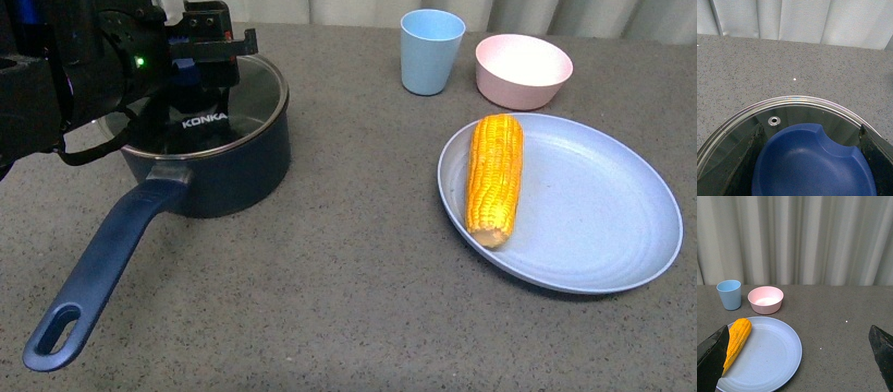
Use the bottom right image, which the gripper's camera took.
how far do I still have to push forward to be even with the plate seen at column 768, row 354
About 0.206 metres, forward only.

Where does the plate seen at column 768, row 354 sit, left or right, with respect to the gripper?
My answer: left.

